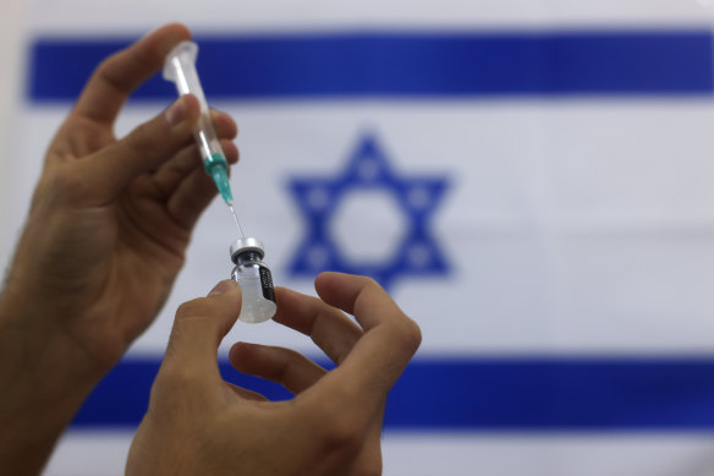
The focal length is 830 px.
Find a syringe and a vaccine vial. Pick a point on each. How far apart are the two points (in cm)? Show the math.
Syringe: pixel (203, 127), depth: about 41.7 cm
Vaccine vial: pixel (253, 280), depth: about 33.8 cm
Offset across the image: about 8.0 cm
Depth offset = 41.7 - 33.8 = 7.9 cm
Distance = sqrt(offset across the image^2 + depth offset^2) = sqrt(8.0^2 + 7.9^2) = 11.2 cm
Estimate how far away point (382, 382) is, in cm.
30.4
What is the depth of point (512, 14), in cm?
61.6
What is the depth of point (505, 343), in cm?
57.3
